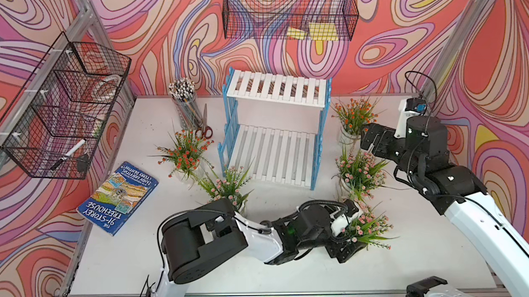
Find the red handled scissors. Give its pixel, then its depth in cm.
(205, 132), 111.1 cm
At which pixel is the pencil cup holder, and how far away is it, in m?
(181, 90), 0.986 m
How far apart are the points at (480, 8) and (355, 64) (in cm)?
41.1
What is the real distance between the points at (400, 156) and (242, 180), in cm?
42.4
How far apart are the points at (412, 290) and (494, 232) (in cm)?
29.6
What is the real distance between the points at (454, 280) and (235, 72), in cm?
74.1
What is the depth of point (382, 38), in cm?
108.8
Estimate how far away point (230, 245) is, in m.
0.49
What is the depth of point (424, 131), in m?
0.55
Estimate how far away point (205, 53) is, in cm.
111.9
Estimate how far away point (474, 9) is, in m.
0.96
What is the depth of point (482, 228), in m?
0.47
